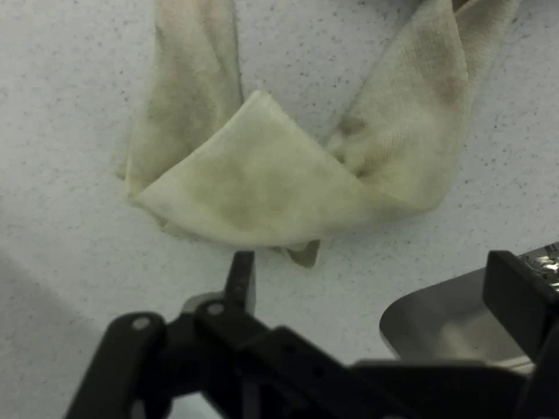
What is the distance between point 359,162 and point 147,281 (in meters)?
0.201

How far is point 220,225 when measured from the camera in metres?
0.263

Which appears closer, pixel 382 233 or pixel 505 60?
pixel 505 60

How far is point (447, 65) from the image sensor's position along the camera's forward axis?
0.203 meters

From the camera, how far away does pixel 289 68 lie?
0.232m

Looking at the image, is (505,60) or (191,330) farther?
(505,60)

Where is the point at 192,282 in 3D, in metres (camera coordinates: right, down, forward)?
(-0.068, 0.058, 0.337)

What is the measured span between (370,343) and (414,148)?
7.50 inches

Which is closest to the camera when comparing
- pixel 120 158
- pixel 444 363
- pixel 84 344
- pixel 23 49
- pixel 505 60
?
pixel 444 363

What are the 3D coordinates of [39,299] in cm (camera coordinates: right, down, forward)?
(-19.0, 7.1, 34.1)

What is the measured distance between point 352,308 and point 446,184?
0.131m

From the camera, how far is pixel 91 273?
0.344 meters

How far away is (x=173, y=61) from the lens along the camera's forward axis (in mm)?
238

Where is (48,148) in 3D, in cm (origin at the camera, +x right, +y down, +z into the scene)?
(-15.0, -4.0, 28.1)

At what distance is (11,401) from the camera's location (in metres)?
0.292

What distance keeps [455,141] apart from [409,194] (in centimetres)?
3.7

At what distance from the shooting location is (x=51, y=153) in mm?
283

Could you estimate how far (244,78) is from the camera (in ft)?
0.784

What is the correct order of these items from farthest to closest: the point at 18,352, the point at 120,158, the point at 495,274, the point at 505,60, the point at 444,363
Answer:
the point at 18,352, the point at 120,158, the point at 505,60, the point at 495,274, the point at 444,363

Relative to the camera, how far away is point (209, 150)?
0.795ft

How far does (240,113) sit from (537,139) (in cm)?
16.7

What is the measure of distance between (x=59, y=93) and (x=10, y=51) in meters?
0.032

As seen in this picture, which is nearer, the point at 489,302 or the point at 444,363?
the point at 444,363
